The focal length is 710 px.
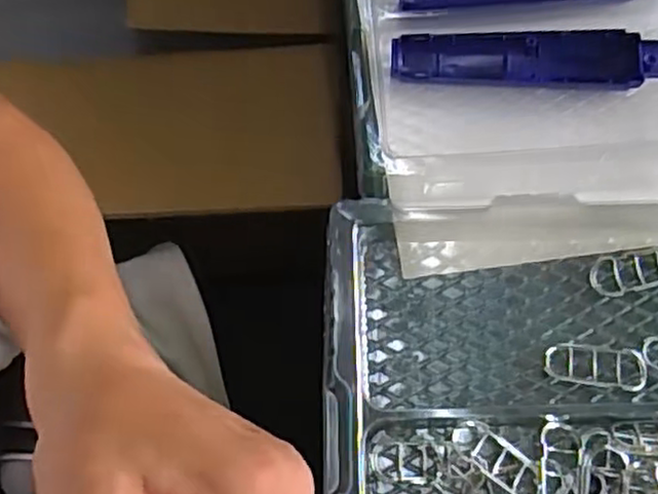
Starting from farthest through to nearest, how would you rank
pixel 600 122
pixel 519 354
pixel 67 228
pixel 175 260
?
pixel 175 260 > pixel 600 122 > pixel 519 354 > pixel 67 228

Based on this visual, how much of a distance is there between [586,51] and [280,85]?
29.2 centimetres

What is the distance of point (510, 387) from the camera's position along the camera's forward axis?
38.0cm

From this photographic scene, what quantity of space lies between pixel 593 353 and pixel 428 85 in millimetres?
192

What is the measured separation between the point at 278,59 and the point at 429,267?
0.310 meters

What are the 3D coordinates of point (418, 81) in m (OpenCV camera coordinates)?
(0.057, -0.104, 0.452)

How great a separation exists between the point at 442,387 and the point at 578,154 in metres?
0.159

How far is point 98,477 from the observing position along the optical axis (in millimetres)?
213

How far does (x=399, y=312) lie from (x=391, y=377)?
0.120 feet

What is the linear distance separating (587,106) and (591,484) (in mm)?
228

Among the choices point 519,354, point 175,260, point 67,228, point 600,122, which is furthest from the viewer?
point 175,260

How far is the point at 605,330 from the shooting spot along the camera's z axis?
1.277 ft

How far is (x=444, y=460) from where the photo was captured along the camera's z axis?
363 mm

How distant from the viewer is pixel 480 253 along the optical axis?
0.411 meters

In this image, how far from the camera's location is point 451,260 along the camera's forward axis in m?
0.411

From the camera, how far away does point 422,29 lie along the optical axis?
1.496ft

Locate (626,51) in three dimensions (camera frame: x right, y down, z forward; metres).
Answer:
(0.184, -0.121, 0.439)

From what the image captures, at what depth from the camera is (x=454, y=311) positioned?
397 millimetres

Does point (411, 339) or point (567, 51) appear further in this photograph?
point (567, 51)

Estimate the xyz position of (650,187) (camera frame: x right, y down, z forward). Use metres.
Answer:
(0.192, -0.035, 0.421)

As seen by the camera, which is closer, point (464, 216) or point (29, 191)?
point (29, 191)

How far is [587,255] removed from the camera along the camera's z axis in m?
0.408
